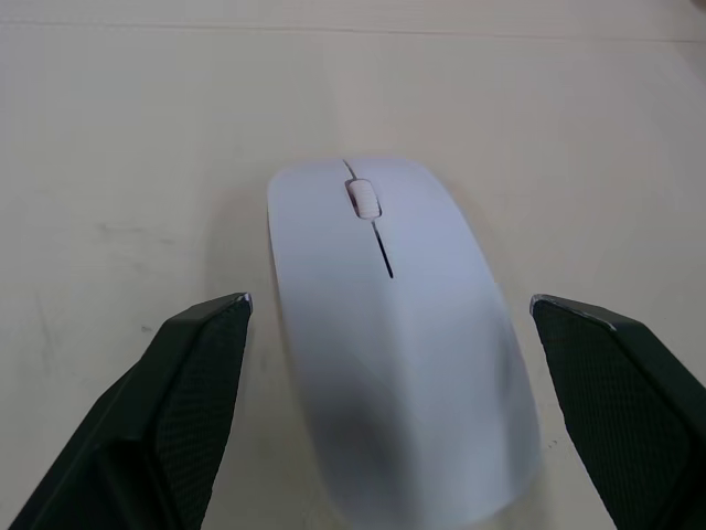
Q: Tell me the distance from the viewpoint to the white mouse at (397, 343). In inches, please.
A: 3.9in
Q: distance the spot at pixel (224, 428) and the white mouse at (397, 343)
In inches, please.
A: 1.6in
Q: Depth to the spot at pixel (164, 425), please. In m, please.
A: 0.059m
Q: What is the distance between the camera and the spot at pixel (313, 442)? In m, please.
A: 0.098m
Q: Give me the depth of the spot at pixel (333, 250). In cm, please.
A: 11.6cm
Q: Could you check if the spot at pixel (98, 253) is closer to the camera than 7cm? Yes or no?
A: no
